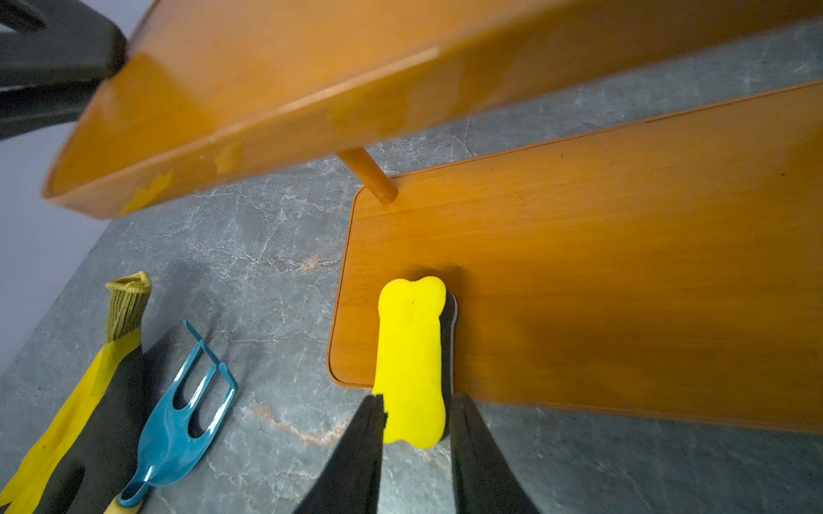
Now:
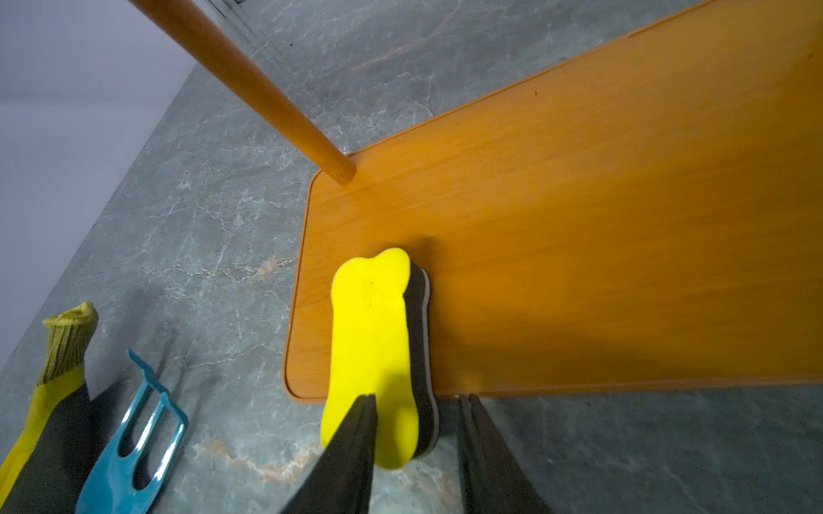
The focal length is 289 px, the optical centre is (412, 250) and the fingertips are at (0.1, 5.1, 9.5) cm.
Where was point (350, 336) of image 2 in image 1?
[393, 343]
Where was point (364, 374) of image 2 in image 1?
[403, 375]
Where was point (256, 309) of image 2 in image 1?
[299, 300]
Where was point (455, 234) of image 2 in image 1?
[482, 268]
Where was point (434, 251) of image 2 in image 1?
[462, 279]
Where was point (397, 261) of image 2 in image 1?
[435, 288]
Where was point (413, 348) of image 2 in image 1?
[443, 361]
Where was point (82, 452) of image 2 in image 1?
[139, 401]
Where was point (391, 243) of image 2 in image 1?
[427, 266]
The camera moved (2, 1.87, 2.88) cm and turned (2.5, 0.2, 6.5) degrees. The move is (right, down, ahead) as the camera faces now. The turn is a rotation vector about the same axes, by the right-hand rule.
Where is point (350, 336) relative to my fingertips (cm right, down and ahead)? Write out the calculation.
Same point in image 1: (393, 343)
Lens distortion: small
Corrected for the turn = (393, 343) rotated by (-2.5, -0.2, -6.5) degrees = (403, 359)
Shift in x = 403 - 350 = 53 px
Pixels from centre = 403 - 412 = -9 px
Depth = (focal length * move right - pixels from centre * move ahead) / shift = (289 * 2 - (-9) * 2.88) / 53 = (578 - (-25.92)) / 53 = 603.92 / 53 = 11.4 cm
Right of the camera ~ -2.5 cm
Down from the camera ~ 3.2 cm
Offset = (right, down, depth) - fingertips = (-2.5, 3.2, 11.4) - (0.1, 5.1, 9.5) = (-2.6, -1.9, 1.9) cm
Between the fingers? no
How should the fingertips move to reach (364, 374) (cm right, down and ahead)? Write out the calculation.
Same point in image 1: (403, 375)
Lens distortion: small
Corrected for the turn = (403, 375) rotated by (-2.5, -0.2, -6.5) degrees = (417, 391)
Shift in x = 417 - 364 = 53 px
Pixels from centre = 417 - 412 = 5 px
Depth = (focal length * move right - pixels from centre * move ahead) / shift = (289 * 2 - 5 * 2.88) / 53 = (578 - 14.4) / 53 = 563.6 / 53 = 10.6 cm
Right of the camera ~ -1.8 cm
Down from the camera ~ 4.3 cm
Offset = (right, down, depth) - fingertips = (-1.8, 4.3, 10.6) - (0.1, 5.1, 9.5) = (-1.9, -0.8, 1.1) cm
Between the fingers? maybe
